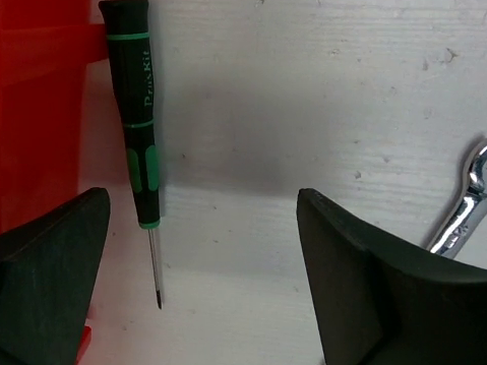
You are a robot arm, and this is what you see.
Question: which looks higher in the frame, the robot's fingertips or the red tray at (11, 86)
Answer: The red tray at (11, 86).

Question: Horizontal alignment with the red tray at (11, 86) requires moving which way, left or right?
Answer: Left.

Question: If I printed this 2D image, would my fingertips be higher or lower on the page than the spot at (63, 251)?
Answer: Higher.

